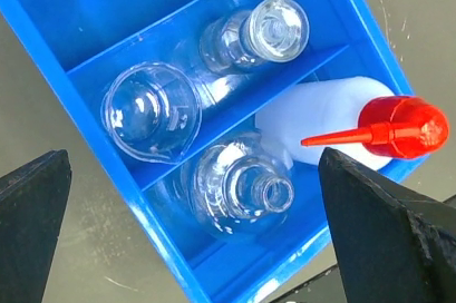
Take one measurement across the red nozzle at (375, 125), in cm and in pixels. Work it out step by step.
Real size ≈ 2.9 cm
Edges: (373, 153), (378, 99)
Size in the image = √((378 − 373)² + (153 − 99)²) = 54 px
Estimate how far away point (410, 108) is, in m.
0.218
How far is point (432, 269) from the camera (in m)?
0.078
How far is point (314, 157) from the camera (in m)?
0.281
